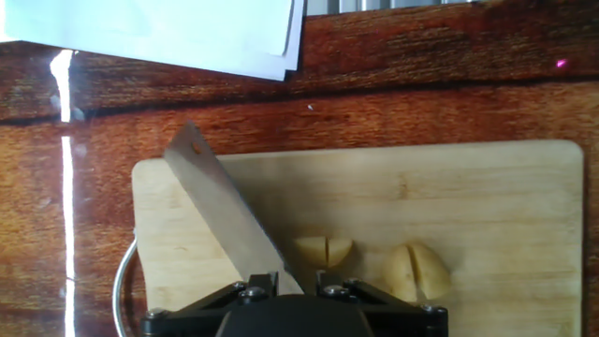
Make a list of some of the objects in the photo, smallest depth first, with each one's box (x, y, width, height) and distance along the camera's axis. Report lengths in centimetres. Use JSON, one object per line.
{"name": "cut potato piece", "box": [409, 242, 42, 58], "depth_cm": 29.5}
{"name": "cut potato piece", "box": [383, 244, 34, 58], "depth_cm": 29.7}
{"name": "wooden cutting board", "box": [132, 140, 451, 197], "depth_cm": 31.4}
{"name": "cut potato piece", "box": [295, 236, 33, 32], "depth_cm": 31.4}
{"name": "cut potato piece", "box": [328, 238, 25, 30], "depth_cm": 31.6}
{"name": "white paper sheet", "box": [6, 0, 298, 81], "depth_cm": 32.3}

